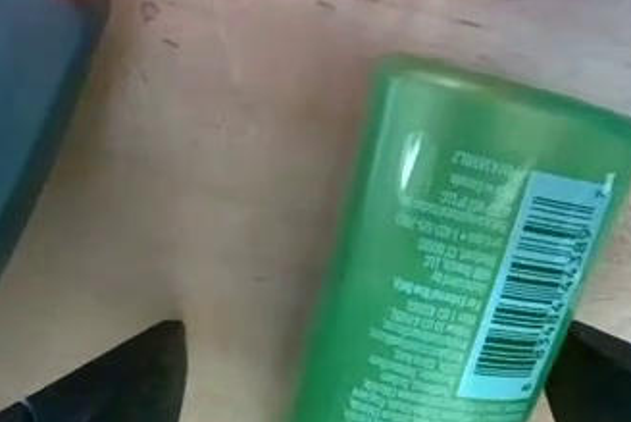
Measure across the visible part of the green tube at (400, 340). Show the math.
Real span ≈ 3.3 cm
Edges: (314, 316), (545, 382)
Span in pixels = √((545 − 314)² + (382 − 316)²) = 240 px
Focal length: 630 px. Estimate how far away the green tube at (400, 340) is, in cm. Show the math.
Depth = focal length × real span ÷ span in pixels = 630 × 3.3 ÷ 240 = 8.7 cm
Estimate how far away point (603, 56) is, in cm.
9.8
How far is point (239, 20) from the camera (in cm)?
9.4
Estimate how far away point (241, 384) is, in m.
0.115
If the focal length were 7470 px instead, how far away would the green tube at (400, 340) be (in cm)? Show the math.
Depth = focal length × real span ÷ span in pixels = 7470 × 3.3 ÷ 240 = 102.7 cm
